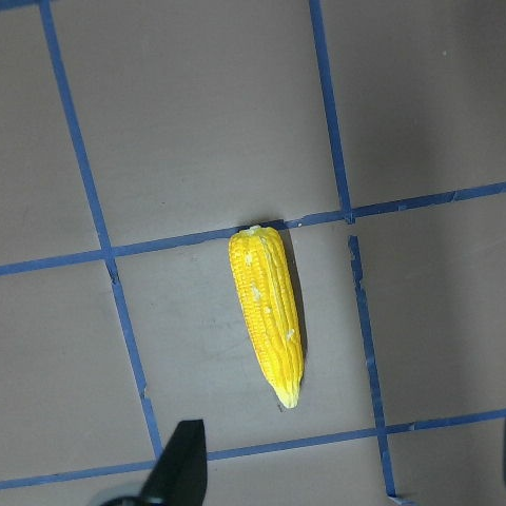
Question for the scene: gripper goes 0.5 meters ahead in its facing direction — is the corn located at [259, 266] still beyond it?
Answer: no
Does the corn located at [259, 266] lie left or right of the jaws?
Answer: left
